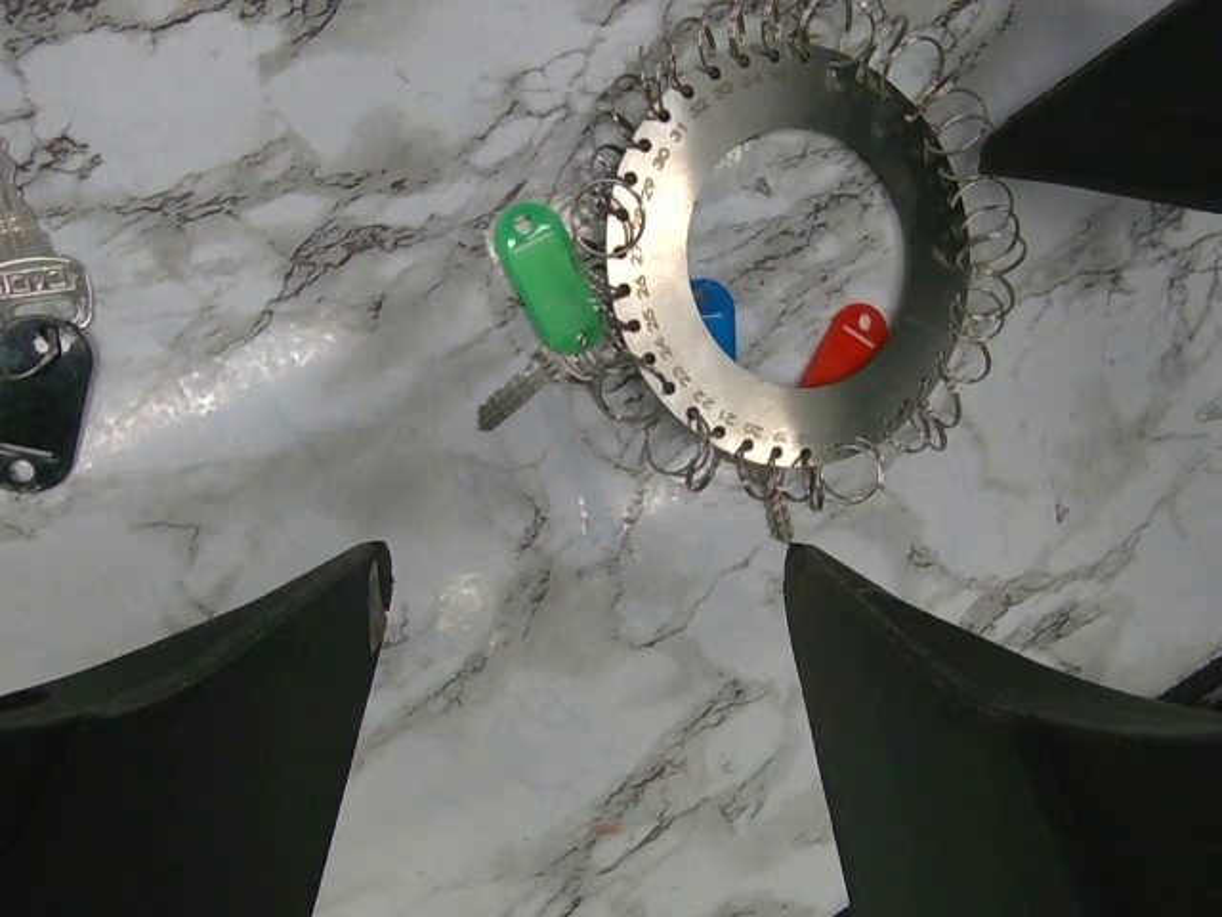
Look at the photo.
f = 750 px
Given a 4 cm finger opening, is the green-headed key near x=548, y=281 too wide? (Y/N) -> N
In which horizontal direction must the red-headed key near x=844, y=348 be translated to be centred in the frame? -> Left
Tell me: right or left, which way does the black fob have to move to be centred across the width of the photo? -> Right
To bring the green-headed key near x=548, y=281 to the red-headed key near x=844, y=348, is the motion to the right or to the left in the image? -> Right
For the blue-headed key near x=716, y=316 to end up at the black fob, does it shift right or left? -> Left
